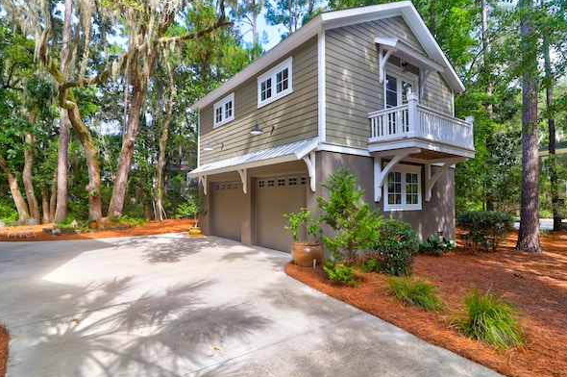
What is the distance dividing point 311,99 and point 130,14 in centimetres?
649

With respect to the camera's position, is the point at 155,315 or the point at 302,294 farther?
the point at 302,294

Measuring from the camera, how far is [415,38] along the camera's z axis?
904 cm

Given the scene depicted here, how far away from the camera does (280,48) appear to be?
24.9 feet

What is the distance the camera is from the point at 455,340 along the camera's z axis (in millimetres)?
3011

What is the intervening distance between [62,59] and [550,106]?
48.6 feet

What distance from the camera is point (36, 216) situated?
14.7 metres

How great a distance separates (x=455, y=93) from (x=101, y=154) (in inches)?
714

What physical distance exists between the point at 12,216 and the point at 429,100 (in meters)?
20.3

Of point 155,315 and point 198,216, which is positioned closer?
point 155,315

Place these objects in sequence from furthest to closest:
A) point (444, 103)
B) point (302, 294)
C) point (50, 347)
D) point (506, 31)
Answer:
point (506, 31) > point (444, 103) > point (302, 294) > point (50, 347)

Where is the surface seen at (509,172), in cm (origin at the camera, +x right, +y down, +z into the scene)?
(983, -69, 1221)

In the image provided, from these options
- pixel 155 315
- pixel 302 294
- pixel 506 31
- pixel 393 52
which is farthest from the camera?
pixel 506 31

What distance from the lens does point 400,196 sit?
8.07 meters

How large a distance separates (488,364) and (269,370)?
6.60ft

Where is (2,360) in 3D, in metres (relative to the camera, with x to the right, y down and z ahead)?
(-2.68, 1.63, 2.78)

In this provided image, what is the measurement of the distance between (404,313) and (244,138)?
7.07m

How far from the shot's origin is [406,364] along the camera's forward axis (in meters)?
2.68

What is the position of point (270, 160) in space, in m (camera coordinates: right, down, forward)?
(-0.31, -0.69, 6.90)

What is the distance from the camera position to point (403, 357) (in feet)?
9.18

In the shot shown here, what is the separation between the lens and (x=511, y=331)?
2964 mm

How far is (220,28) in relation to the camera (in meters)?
10.6

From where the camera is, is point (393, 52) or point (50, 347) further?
point (393, 52)
